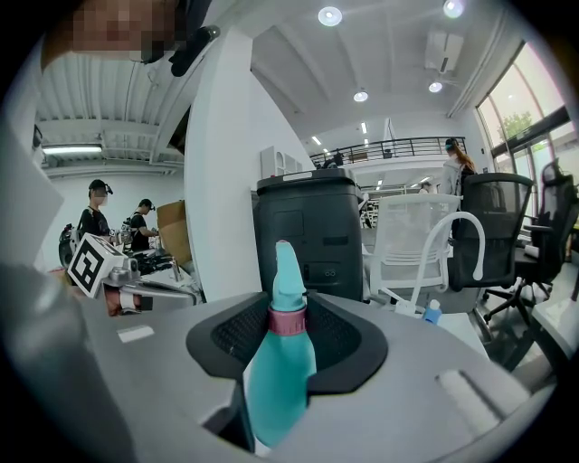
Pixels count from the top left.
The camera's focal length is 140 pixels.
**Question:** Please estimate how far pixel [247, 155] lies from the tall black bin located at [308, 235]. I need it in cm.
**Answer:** 51.0cm.

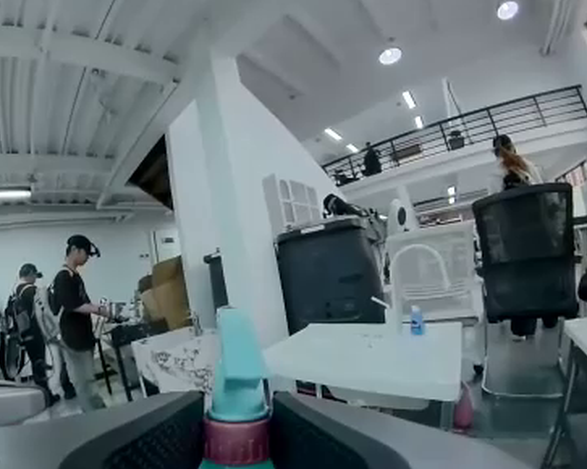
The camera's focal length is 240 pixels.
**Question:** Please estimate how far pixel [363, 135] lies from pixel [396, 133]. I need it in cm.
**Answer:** 89.6cm.

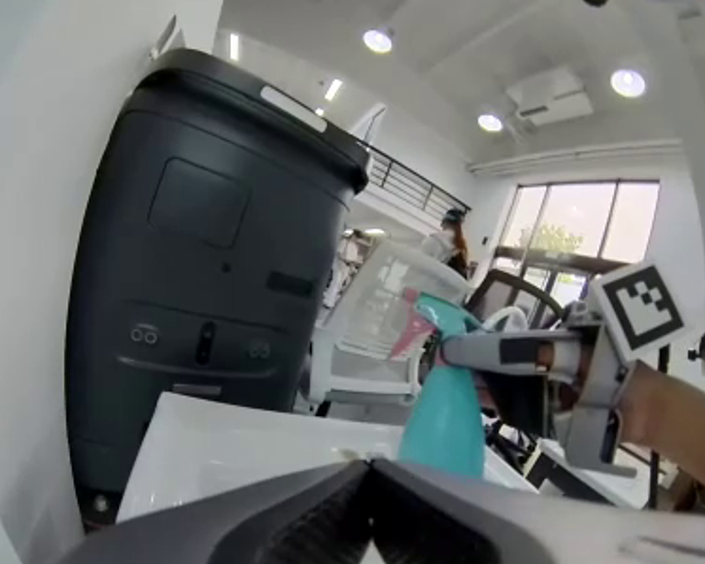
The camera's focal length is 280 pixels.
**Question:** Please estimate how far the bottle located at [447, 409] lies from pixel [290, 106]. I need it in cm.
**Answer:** 50.5cm.

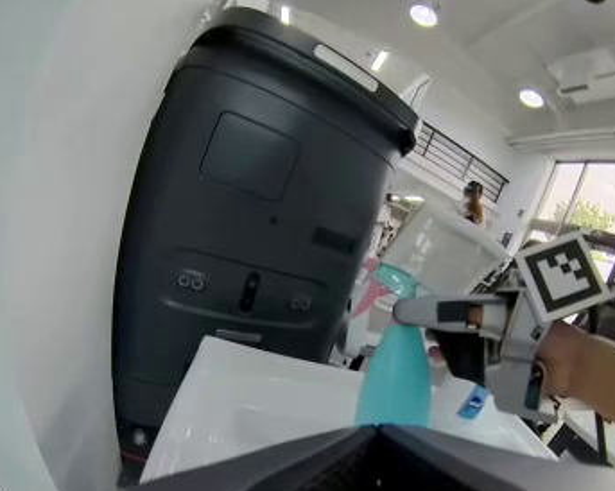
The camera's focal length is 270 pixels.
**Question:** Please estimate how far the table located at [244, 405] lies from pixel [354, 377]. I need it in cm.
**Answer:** 21.1cm.

